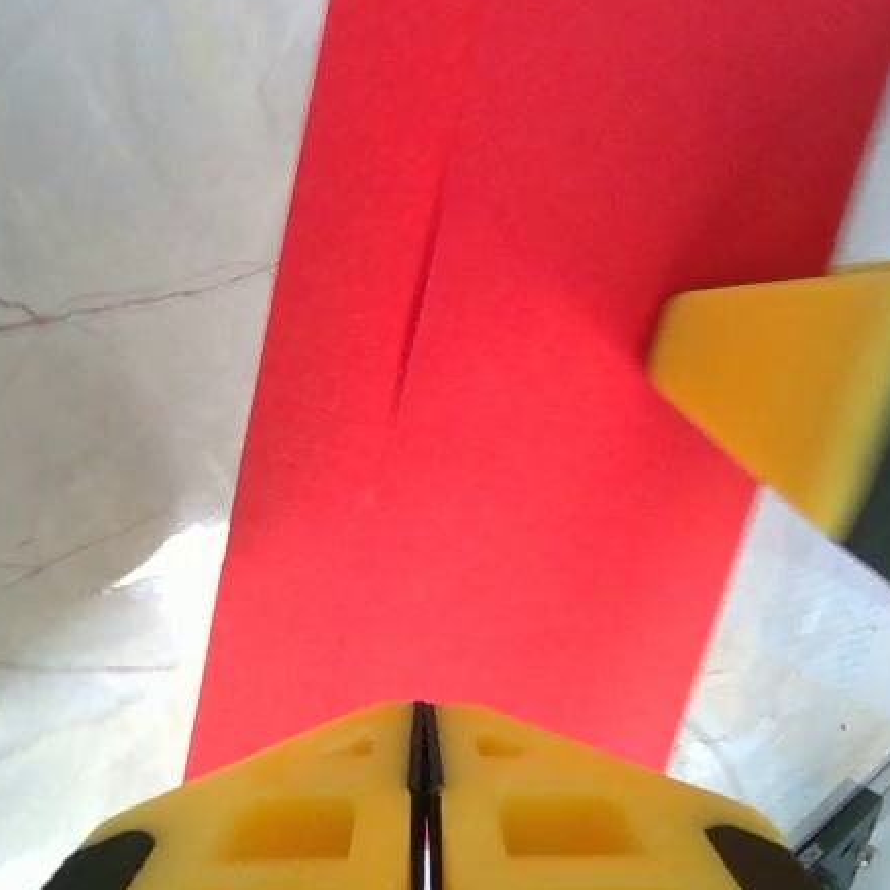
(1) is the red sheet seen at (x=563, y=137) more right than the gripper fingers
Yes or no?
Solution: yes
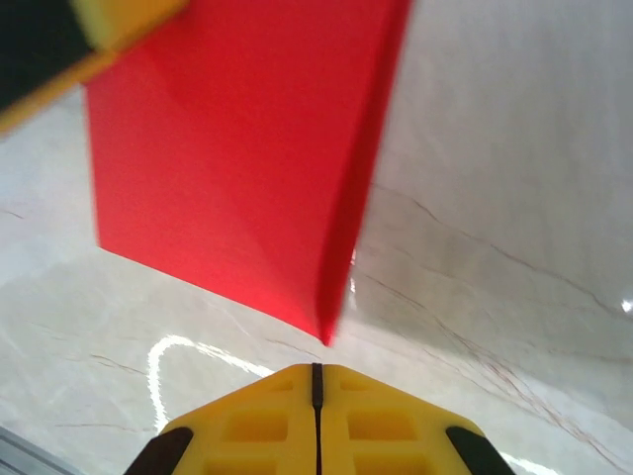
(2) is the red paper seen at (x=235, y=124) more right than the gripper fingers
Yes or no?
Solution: no
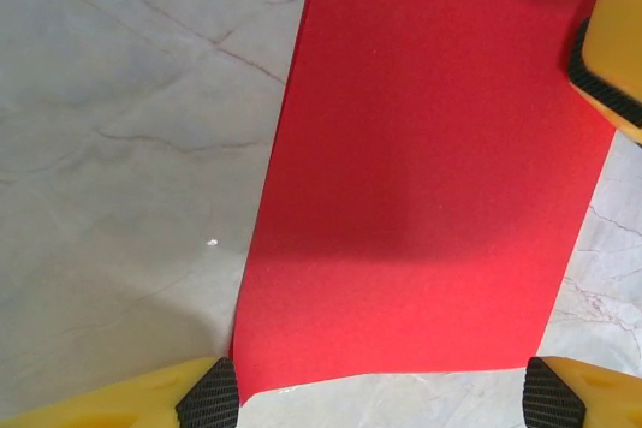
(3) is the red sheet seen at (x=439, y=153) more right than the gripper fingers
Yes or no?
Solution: yes
